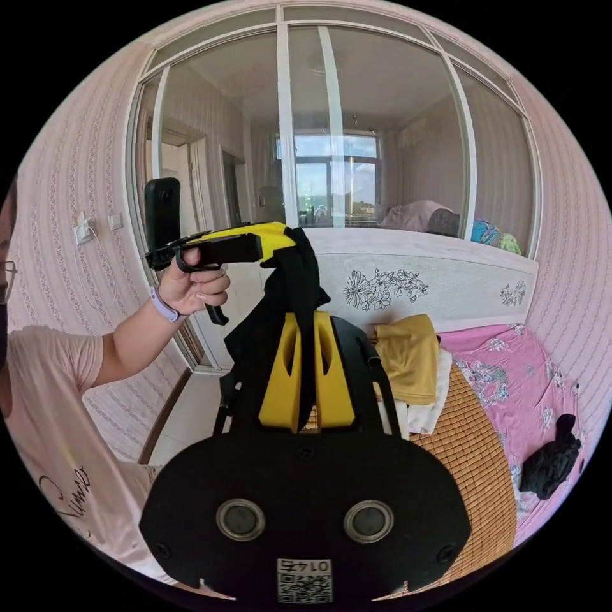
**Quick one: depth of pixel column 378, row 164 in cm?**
56.8 cm.

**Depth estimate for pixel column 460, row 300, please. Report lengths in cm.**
74.4 cm.

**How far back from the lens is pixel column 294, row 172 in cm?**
59.2 cm.

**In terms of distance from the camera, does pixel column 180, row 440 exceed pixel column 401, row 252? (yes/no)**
Yes.

